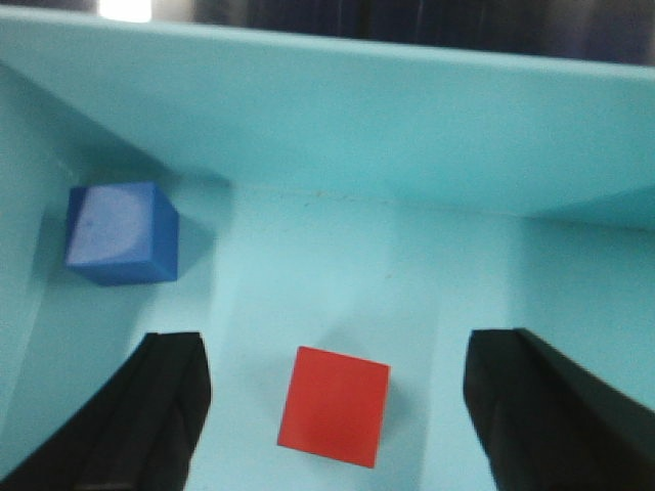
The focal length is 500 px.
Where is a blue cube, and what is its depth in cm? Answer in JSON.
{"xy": [124, 225], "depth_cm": 21.4}
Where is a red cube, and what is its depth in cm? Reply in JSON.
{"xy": [338, 391], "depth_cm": 19.2}
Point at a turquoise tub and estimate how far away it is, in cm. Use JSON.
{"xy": [383, 199], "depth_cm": 25.8}
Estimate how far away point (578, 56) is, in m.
0.292
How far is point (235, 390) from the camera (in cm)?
22.6
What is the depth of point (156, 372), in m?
0.096
